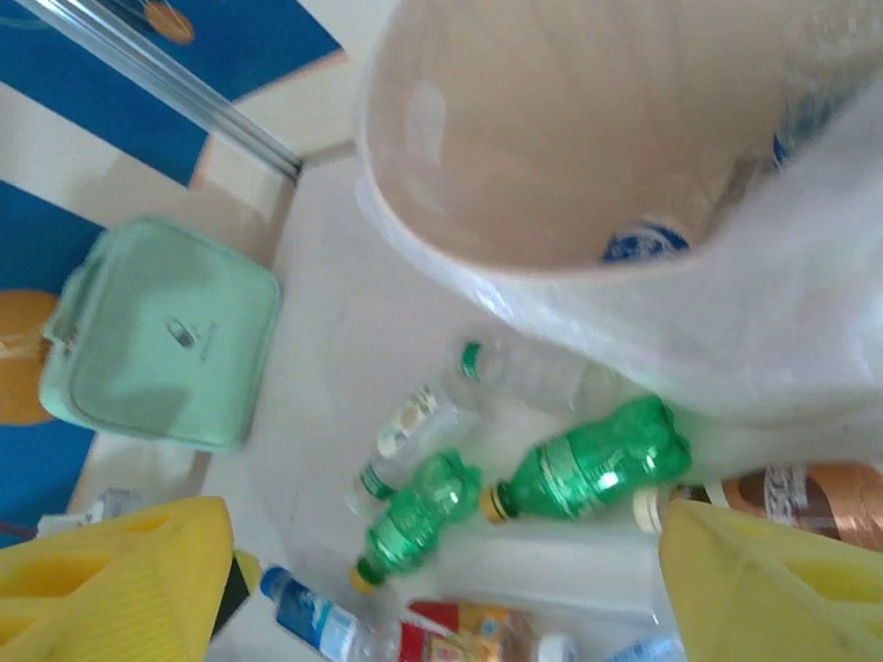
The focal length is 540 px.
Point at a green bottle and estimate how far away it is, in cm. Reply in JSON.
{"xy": [587, 468], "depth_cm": 38.0}
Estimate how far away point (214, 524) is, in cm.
8.8
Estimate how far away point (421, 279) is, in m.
0.63
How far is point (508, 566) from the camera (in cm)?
39.0
